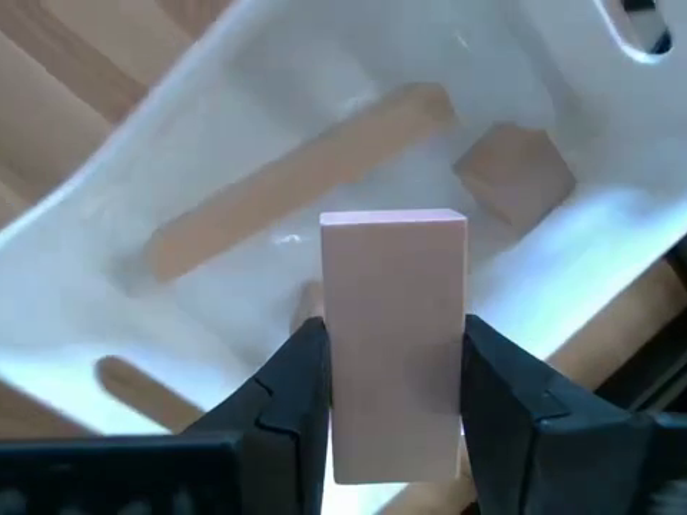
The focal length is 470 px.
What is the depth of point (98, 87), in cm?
17.1
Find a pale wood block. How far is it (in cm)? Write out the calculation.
Pixel: (332, 159)
Opposite edges: (150, 264), (446, 94)
Size in pixels = sqrt((446 - 150)^2 + (264 - 94)^2) = 341 px
Physical size: about 13.5 cm
Distance = focal length * physical size / size in pixels = 470 * 13.5 / 341 = 18.6 cm
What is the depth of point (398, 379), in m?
0.097
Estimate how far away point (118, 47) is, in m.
0.168
